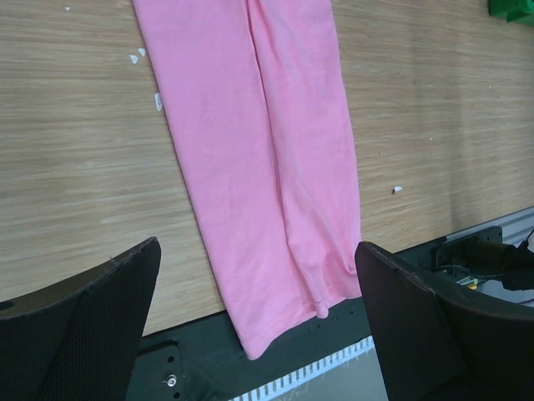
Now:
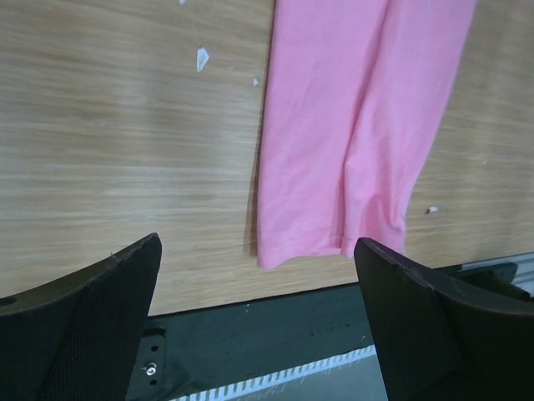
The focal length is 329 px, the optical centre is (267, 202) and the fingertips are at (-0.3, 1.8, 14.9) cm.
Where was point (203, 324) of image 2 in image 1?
[211, 331]
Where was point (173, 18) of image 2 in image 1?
[129, 76]
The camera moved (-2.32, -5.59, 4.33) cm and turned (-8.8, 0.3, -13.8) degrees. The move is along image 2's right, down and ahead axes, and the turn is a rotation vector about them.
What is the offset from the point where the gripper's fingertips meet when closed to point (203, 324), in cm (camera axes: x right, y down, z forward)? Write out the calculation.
Match in image 1: (211, 331)
Lens distortion: small
Corrected for the turn = (211, 331) rotated by (8.8, -0.3, 13.8) degrees = (190, 260)
Disparity in y = 260 - 324 = -64 px
Pixels from centre = 260 - 202 = 58 px
Depth = (focal length * move down - pixels from centre * move ahead) / disparity = (329 * (-5.59) - 58 * 4.33) / (-64) = (-1839.11 - 251.14) / (-64) = -2090.25 / (-64) = 32.7 cm
Right of the camera ≈ -6.5 cm
Down from the camera ≈ 12.2 cm
Offset = (right, down, depth) - fingertips = (-6.5, 12.2, 32.7) - (-0.3, 1.8, 14.9) = (-6.2, 10.4, 17.8) cm
Between the fingers? no
